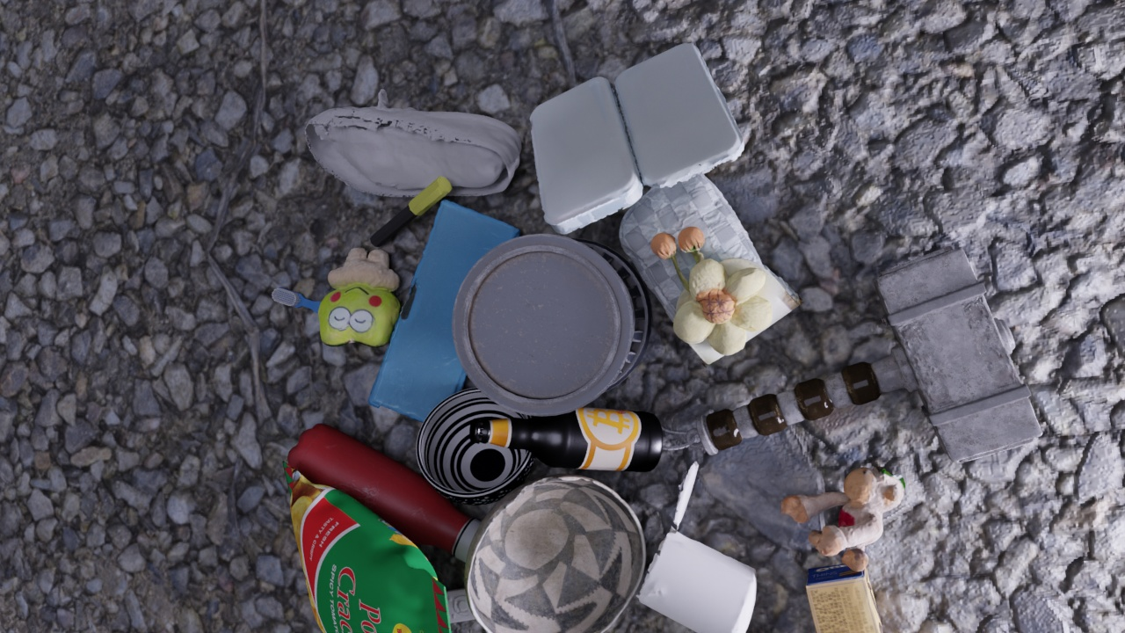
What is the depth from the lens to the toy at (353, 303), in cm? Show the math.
Edge pixels: (358, 247), (359, 344)
Real span across the line of sight ≈ 10.5 cm
Span in the image = √((359 − 358)² + (344 − 247)²) = 97 px
Focal length ≈ 810 px
Depth = focal length × real span / span in the image = 810 × 10.5 / 97 = 87.7 cm
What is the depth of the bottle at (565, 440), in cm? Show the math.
Edge pixels: (469, 435), (663, 441)
Real span across the line of sight ≈ 18.5 cm
Span in the image = √((663 − 469)² + (441 − 435)²) = 194 px
Depth = focal length × real span / span in the image = 810 × 18.5 / 194 = 77.2 cm
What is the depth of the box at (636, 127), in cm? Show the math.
Edge pixels: (536, 179), (723, 95)
Real span across the line of sight ≈ 19.2 cm
Span in the image = √((723 − 536)² + (179 − 95)²) = 205 px
Depth = focal length × real span / span in the image = 810 × 19.2 / 205 = 75.9 cm
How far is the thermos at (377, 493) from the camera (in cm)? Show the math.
Edge pixels: (299, 437), (471, 540)
Real span across the line of sight ≈ 21.1 cm
Span in the image = √((471 − 299)² + (540 − 437)²) = 200 px
Depth = focal length × real span / span in the image = 810 × 21.1 / 200 = 85.5 cm
